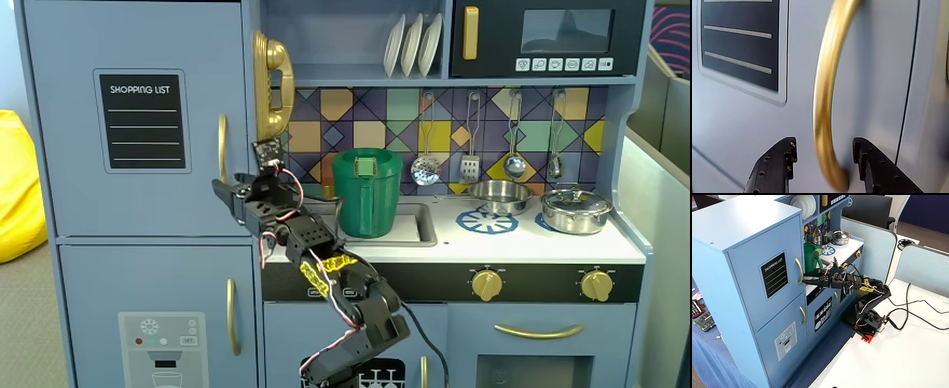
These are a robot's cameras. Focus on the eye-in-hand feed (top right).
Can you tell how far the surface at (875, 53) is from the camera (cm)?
16.5cm
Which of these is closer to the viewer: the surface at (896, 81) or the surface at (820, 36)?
the surface at (896, 81)
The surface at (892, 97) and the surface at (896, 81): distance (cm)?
1.1cm
